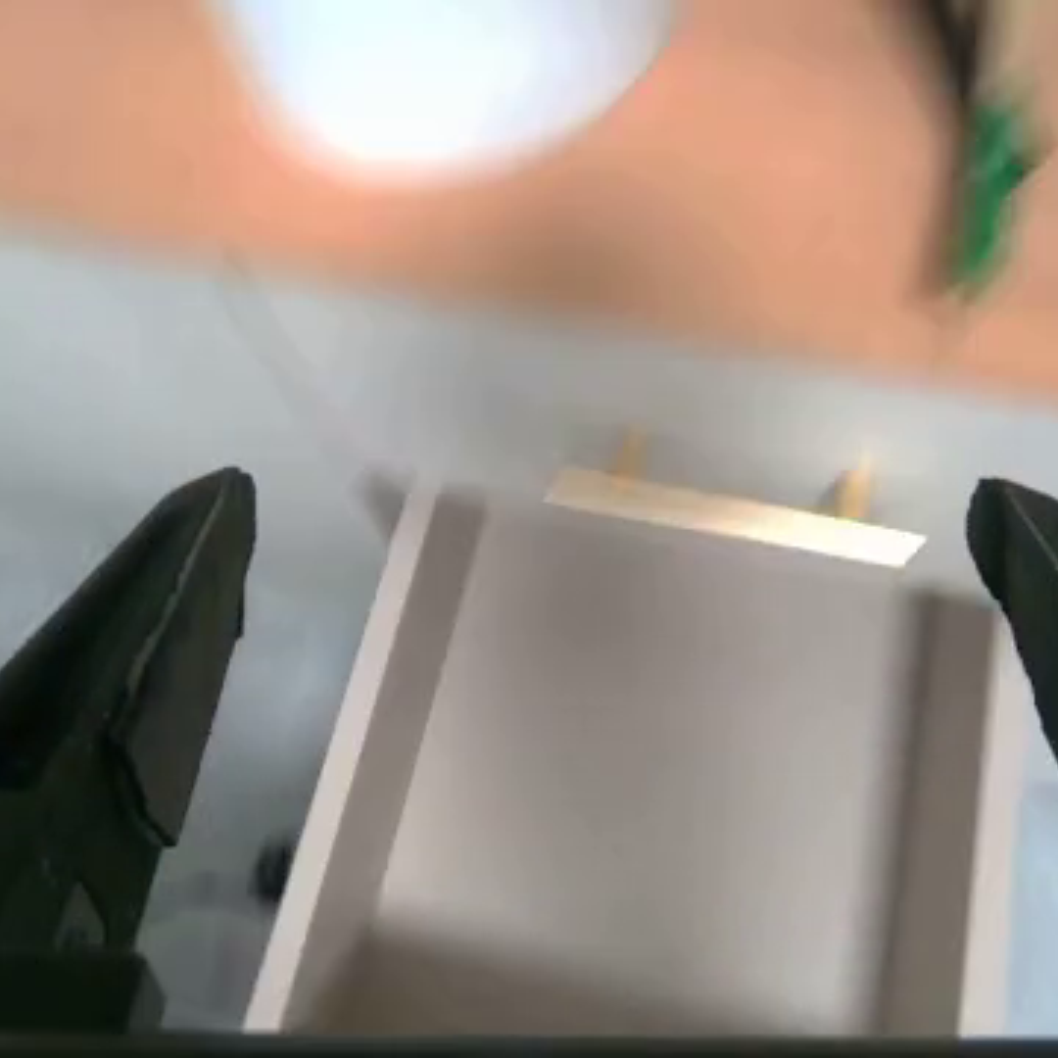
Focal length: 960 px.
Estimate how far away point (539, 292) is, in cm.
28.0
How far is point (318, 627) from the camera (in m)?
1.04
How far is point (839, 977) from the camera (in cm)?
59.1
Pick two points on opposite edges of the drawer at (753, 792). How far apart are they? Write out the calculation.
Actual size ≈ 36.1 cm
Opposite edges: (328, 758), (1013, 814)
Size in pixels = √((1013 − 328)² + (814 − 758)²) = 687 px
